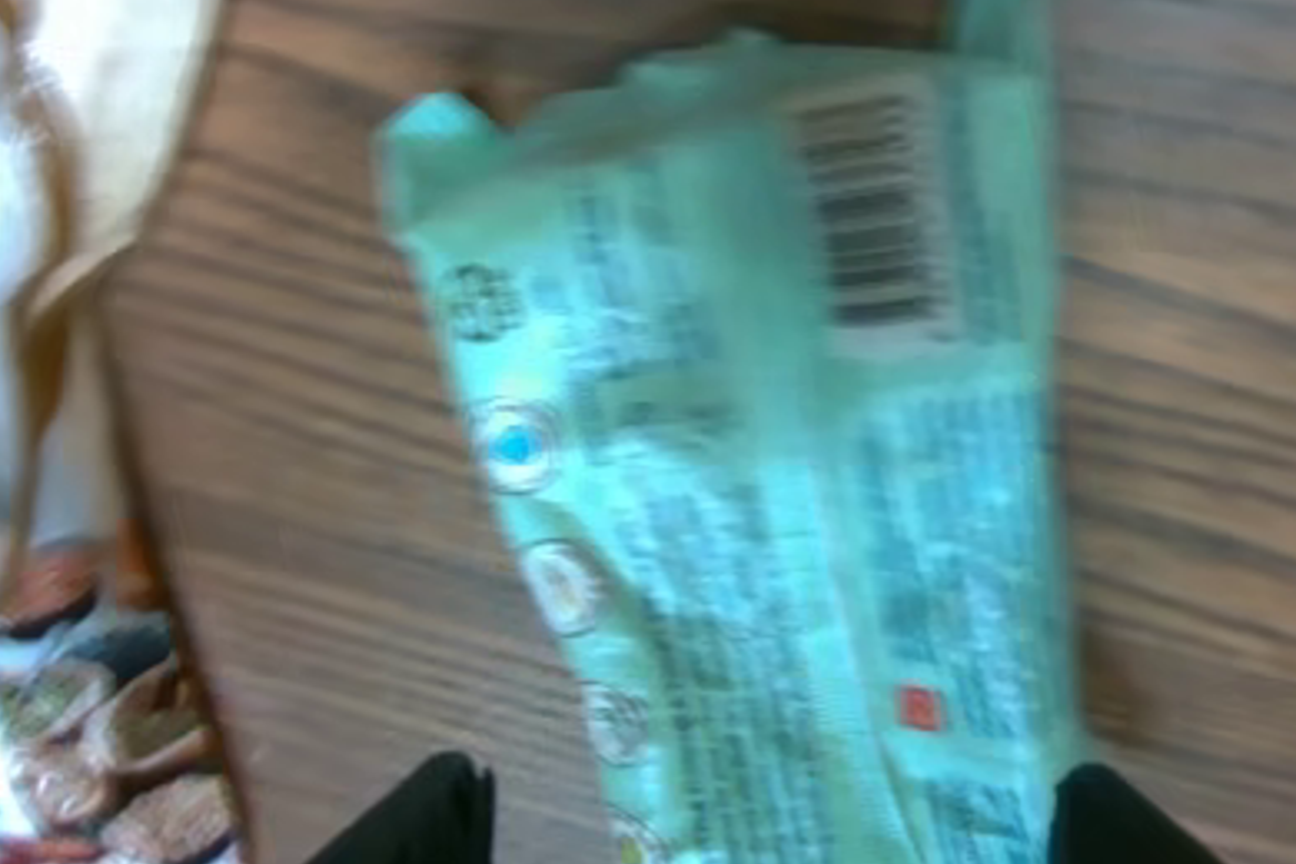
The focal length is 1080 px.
Would cropping away the left half of this picture keep the small barcode @ <862, 137> in view? Answer: yes
Hit the small barcode @ <862, 137> sideways toward the farthest side edge of the frame. Which way is that, right or left? Answer: left
